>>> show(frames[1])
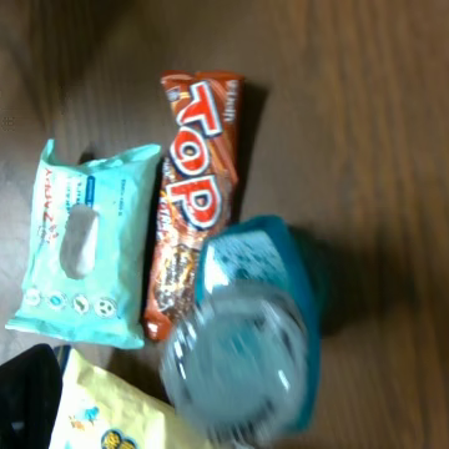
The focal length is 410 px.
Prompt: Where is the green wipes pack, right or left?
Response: left

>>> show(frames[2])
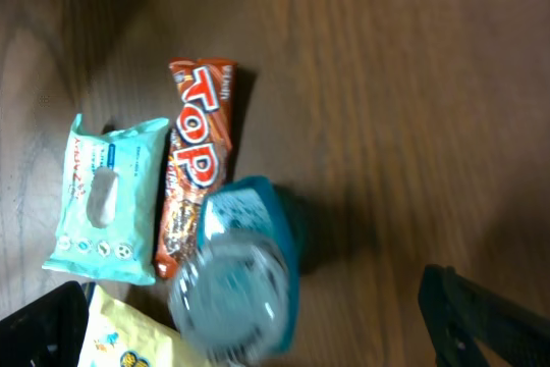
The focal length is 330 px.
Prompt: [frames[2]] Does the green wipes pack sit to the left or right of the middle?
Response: left

